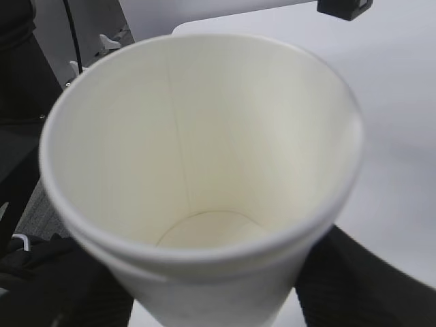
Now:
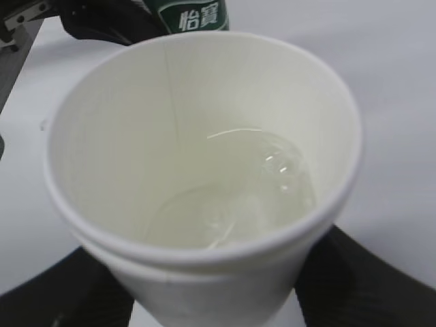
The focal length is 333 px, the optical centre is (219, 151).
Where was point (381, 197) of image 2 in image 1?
out of view
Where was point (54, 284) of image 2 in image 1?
on the gripper
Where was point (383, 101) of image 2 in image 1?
out of view
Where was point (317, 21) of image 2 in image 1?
out of view
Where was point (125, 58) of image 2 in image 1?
moved
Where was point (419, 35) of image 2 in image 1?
out of view
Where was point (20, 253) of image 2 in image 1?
out of view
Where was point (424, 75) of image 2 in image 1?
out of view
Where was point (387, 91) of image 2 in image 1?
out of view
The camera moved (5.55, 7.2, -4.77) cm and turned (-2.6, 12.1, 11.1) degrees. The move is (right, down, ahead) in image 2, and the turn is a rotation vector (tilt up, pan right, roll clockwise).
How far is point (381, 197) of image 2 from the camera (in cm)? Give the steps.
In image 1: out of view, so can't triangulate
Estimated depth ≈ 22.5 cm
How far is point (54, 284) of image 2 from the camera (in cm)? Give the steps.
In image 1: it moves with the camera, so can't triangulate
Estimated depth ≈ 7.2 cm
